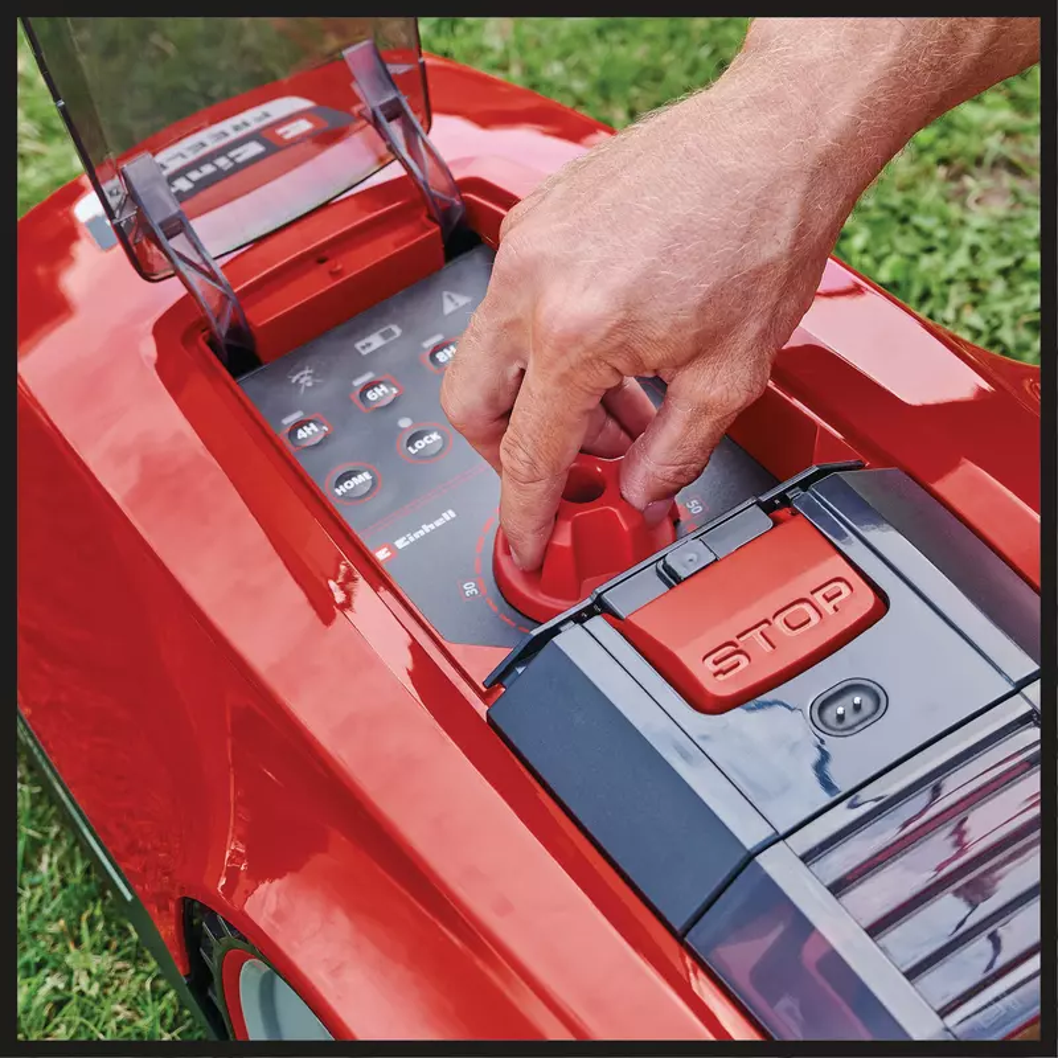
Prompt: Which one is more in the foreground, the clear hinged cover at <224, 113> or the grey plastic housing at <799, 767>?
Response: grey plastic housing

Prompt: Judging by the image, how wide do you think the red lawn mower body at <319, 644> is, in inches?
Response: 15.8

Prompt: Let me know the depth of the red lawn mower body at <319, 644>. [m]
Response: 0.838

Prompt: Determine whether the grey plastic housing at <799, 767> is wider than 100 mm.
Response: Yes

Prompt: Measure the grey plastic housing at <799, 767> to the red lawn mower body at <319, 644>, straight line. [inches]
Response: 7.8

